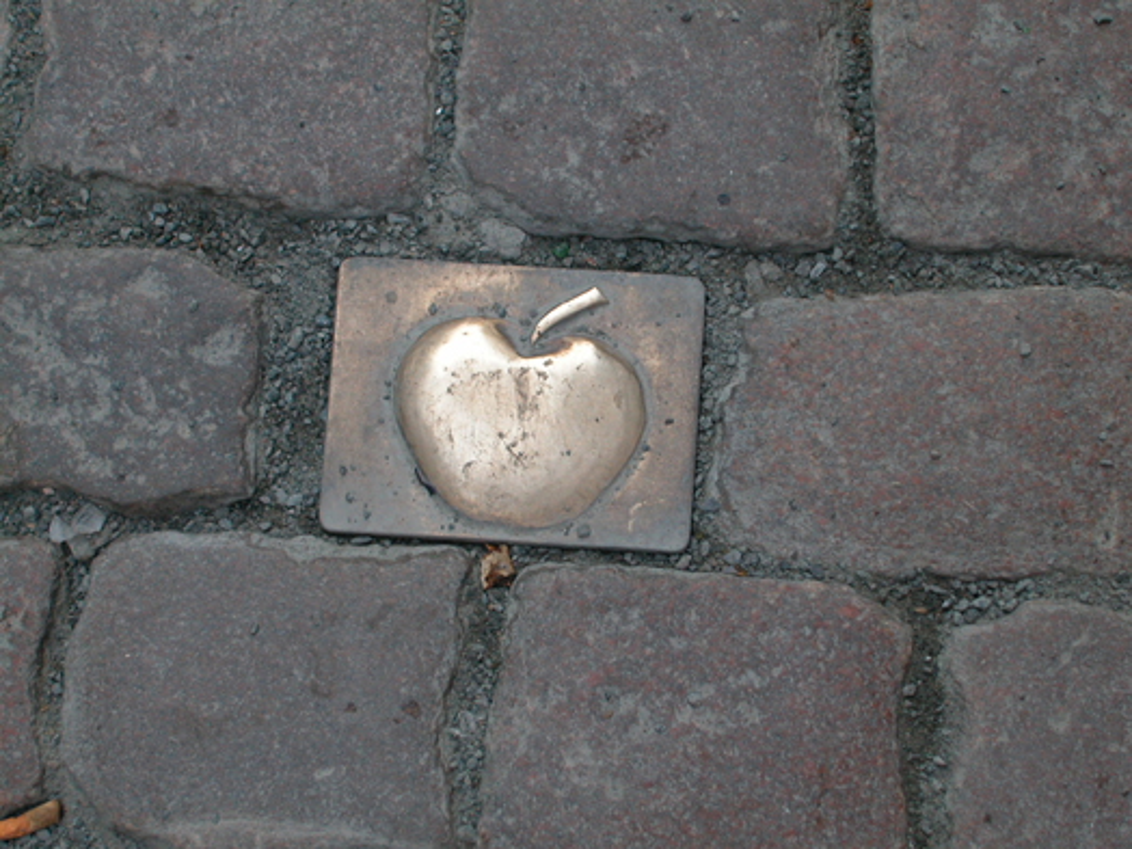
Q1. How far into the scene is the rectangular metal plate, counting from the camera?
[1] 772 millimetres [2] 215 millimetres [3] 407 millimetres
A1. [3]

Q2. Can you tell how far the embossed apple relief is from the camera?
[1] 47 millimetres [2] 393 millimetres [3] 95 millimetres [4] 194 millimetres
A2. [2]

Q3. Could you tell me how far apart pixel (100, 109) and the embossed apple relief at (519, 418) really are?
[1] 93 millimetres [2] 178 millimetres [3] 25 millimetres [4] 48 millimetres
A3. [2]

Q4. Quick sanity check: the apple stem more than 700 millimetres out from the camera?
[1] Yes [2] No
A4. [2]

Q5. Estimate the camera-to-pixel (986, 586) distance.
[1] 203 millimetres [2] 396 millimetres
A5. [2]

